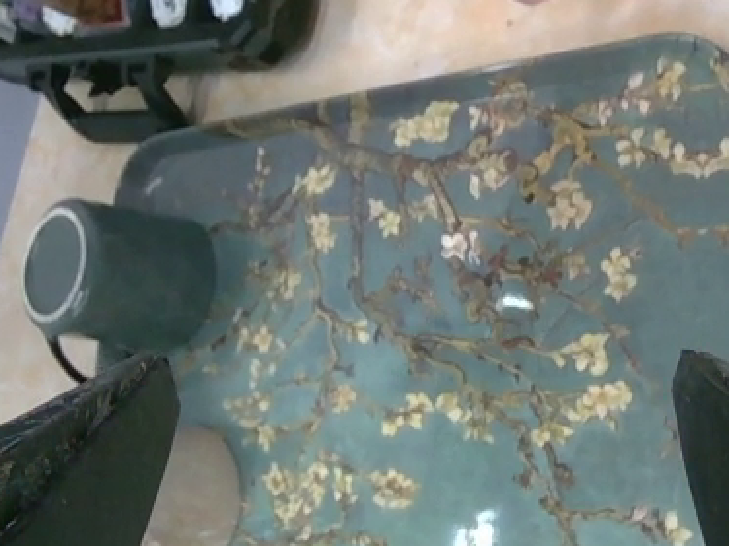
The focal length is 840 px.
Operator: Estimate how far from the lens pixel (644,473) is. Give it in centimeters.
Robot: 36.7 centimeters
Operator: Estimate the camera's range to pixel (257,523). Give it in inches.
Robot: 20.1 inches
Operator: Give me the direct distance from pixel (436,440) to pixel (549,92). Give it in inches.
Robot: 7.5 inches
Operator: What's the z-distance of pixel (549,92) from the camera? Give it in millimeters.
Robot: 426 millimeters
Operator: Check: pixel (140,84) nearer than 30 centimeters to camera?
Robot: No
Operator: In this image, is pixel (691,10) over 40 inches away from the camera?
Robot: No
